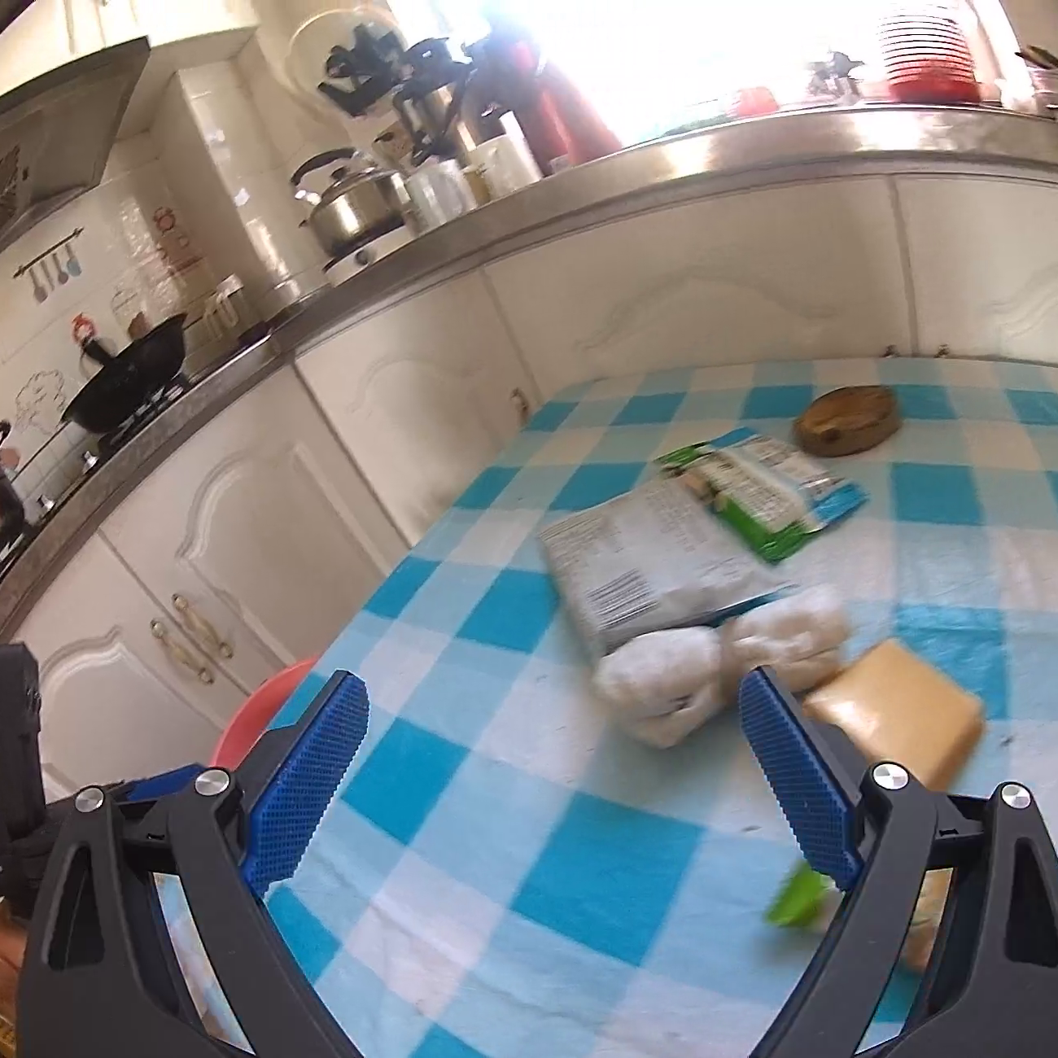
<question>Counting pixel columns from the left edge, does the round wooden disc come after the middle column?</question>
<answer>Yes.</answer>
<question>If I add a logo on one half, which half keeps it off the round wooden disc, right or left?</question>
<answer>Left.</answer>
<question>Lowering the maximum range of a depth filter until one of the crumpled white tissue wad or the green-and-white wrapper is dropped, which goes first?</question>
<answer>The green-and-white wrapper.</answer>
